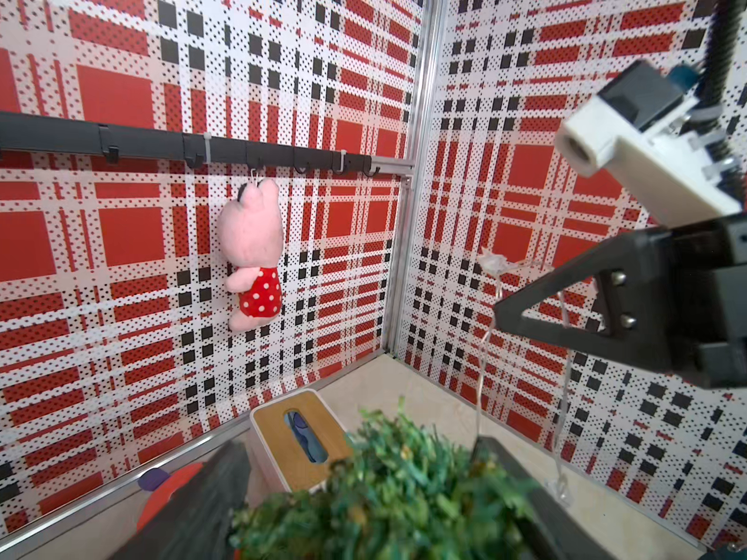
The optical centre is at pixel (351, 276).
Could you estimate the x, y, z coordinates of the pink plush toy relative to the camera? I'd like them in centimetres, and the axes are x right, y up, z forward.
(-14.4, 6.5, 41.7)
